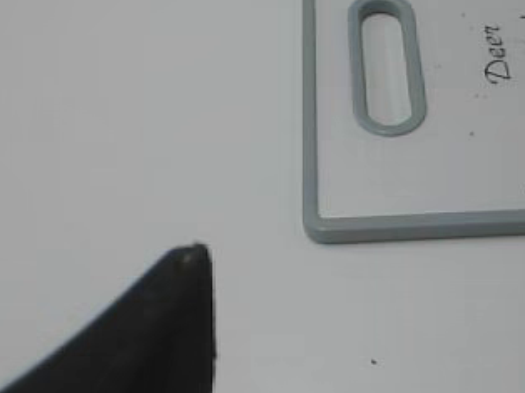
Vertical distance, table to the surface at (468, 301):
0 centimetres
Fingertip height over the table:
24 centimetres
